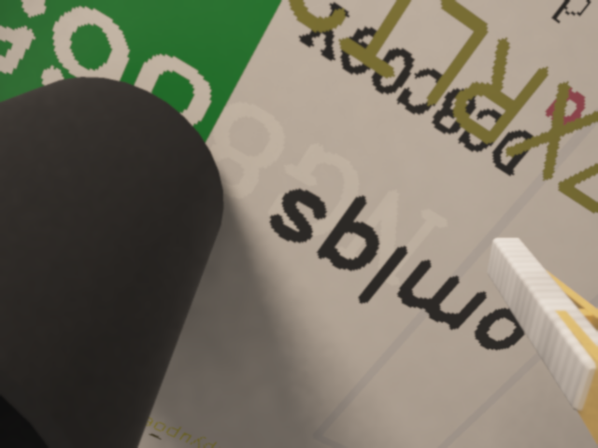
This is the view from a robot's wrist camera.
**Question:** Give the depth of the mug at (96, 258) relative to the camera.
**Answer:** 7.9cm

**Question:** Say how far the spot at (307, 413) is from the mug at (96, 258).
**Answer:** 14.3cm

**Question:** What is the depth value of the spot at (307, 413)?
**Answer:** 19.8cm

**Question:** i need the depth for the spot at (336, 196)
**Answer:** 15.7cm

